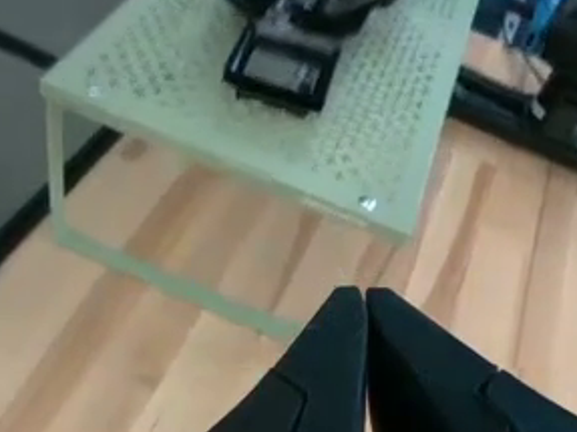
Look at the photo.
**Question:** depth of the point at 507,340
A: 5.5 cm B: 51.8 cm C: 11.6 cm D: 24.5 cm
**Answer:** B

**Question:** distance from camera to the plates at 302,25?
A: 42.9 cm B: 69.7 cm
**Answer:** A

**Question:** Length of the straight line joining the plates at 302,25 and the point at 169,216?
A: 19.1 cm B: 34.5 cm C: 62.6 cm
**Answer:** A

